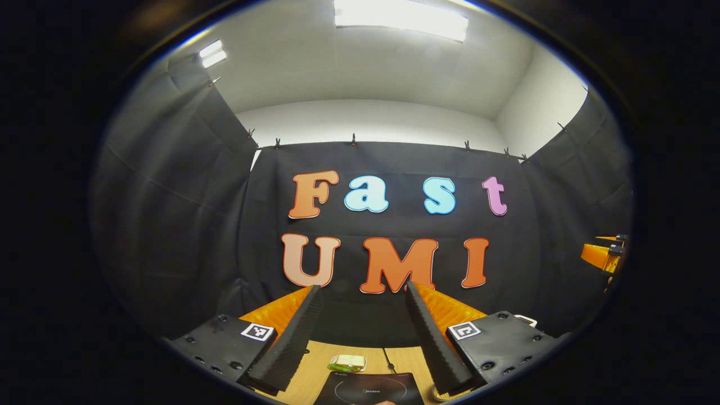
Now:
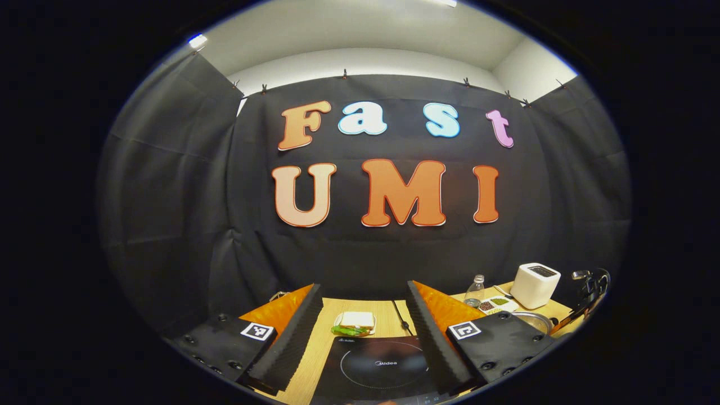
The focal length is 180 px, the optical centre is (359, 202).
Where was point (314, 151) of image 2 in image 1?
[321, 223]
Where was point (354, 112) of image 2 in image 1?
[360, 186]
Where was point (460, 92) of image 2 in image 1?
[460, 160]
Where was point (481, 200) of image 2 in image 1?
[470, 269]
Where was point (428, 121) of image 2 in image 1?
[427, 198]
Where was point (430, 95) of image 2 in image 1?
[431, 168]
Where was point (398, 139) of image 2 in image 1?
[397, 217]
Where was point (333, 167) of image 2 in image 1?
[337, 242]
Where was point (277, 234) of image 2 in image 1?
[282, 288]
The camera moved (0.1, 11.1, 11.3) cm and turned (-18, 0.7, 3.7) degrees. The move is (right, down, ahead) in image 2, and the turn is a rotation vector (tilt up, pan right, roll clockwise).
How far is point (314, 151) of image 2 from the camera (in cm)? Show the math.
Match in image 1: (321, 223)
Lens distortion: too large to triangulate
Estimated depth ≈ 77.6 cm
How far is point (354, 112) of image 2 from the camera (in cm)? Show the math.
Match in image 1: (360, 186)
Lens distortion: too large to triangulate
Estimated depth ≈ 78.4 cm
